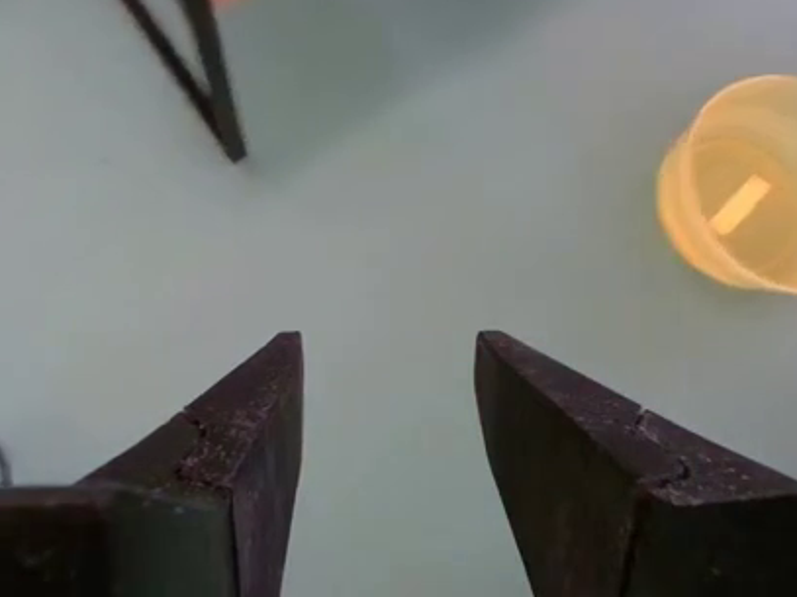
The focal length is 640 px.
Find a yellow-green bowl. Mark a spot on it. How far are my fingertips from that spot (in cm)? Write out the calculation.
Where the fingertips would meet: pixel (391, 362), depth ≈ 11.0 cm
Yellow-green bowl: pixel (778, 186), depth ≈ 36.8 cm
Forward = object depth − fingertip depth = 36.8 − 11.0 = 25.8 cm
Right of the fingertips ≈ 25.1 cm
Down from the fingertips ≈ -5.7 cm
Straight-line distance = √(forward² + right² + down²) = √(25.8² + 25.1² + (-5.7)²) = 36.4 cm
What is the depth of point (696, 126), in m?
0.329
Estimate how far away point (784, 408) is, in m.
0.347
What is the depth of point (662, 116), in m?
0.386
